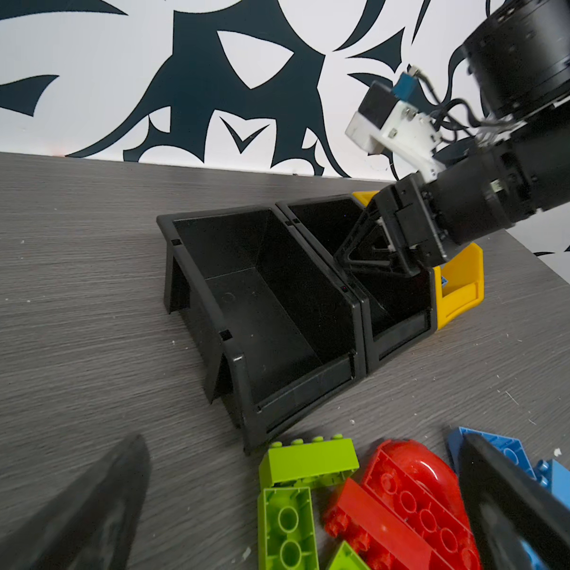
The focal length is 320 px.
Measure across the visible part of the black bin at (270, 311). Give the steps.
Real size: about 18.5 cm
Opposite edges: (190, 212), (320, 403)
Size in the image = sqrt((320 - 190)^2 + (403 - 212)^2) = 231 px
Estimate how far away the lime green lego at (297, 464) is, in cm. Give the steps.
Real size: about 6.9 cm
Opposite edges: (259, 469), (357, 457)
Size in the image = sqrt((357 - 259)^2 + (469 - 457)^2) = 99 px
Depth = focal length * real size / size in the image = 320 * 6.9 / 99 = 22.3 cm
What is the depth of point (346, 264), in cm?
29.7
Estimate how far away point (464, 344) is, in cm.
39.9
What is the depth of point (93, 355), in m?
0.252
